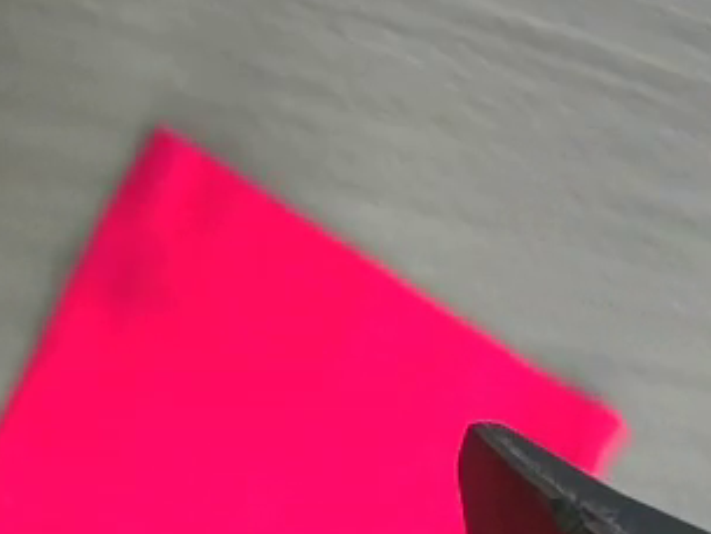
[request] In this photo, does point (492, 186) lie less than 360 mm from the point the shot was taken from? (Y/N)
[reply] Y
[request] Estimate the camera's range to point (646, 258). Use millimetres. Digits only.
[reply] 299
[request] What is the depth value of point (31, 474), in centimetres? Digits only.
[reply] 24
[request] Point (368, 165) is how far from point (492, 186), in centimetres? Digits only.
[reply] 4
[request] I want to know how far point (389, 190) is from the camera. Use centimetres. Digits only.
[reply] 27
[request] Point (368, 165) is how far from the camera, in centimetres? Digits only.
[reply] 27
